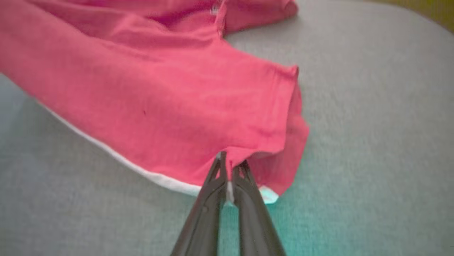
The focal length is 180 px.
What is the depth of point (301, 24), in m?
0.245
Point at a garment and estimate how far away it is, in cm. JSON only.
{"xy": [160, 100], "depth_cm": 13.6}
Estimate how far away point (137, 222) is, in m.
0.122
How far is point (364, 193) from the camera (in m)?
0.127
